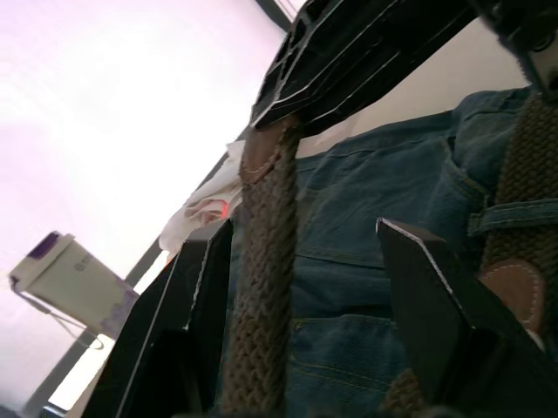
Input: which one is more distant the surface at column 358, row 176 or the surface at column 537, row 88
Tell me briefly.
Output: The surface at column 358, row 176.
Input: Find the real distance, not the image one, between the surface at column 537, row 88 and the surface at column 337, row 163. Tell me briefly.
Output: Straight line: 307 millimeters.
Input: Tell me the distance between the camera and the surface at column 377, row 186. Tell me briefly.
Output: About 314 millimeters.
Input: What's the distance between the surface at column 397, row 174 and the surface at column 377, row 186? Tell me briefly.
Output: roughly 20 millimeters
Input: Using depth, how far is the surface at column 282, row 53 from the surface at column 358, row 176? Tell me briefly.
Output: roughly 244 millimeters
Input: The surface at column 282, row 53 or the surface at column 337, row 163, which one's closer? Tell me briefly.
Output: Looks like the surface at column 282, row 53.
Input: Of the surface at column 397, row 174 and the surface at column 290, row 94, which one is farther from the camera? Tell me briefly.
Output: The surface at column 397, row 174, I'd say.
